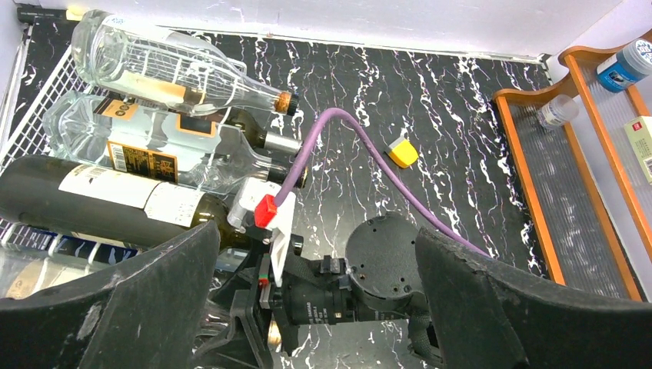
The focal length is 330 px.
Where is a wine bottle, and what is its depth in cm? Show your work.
Pixel: (64, 196)
Edge pixels: (118, 241), (131, 174)
Size in pixels = √((131 − 118)² + (241 − 174)²) = 68 px
Actual size ≈ 6.8 cm
Depth = focal length × actual size / size in pixels = 330 × 6.8 / 68 = 33.0 cm
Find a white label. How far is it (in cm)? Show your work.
Pixel: (96, 182)
Edge pixels: (66, 175), (149, 194)
Size in pixels = √((149 − 66)² + (194 − 175)²) = 85 px
Actual size ≈ 7.9 cm
Depth = focal length × actual size / size in pixels = 330 × 7.9 / 85 = 30.7 cm
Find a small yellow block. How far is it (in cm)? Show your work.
Pixel: (401, 151)
Edge pixels: (393, 143), (412, 162)
Size in pixels = √((412 − 393)² + (162 − 143)²) = 27 px
Actual size ≈ 5.1 cm
Depth = focal length × actual size / size in pixels = 330 × 5.1 / 27 = 62.3 cm
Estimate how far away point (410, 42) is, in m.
0.75
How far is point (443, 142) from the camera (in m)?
0.68
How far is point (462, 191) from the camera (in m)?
0.64
